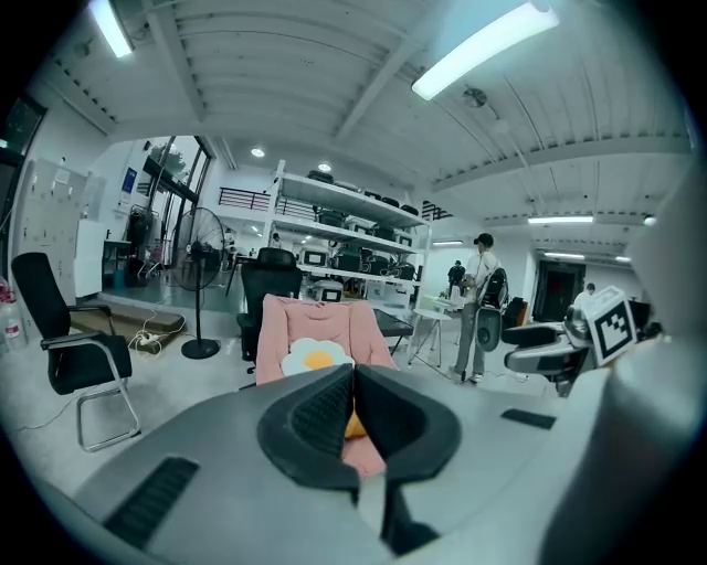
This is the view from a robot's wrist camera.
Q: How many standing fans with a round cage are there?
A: One
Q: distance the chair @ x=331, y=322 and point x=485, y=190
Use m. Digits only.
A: 3.58
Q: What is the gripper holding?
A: The gripper doesn't appear to be holding anything.
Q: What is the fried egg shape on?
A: The pink padded seat
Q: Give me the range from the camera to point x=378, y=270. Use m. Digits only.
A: 2.10
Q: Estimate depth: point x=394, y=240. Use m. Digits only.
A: 2.20
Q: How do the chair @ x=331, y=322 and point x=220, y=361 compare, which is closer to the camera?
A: chair @ x=331, y=322
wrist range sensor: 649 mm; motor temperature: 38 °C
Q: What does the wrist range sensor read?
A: The wrist range sensor reads 649 mm.
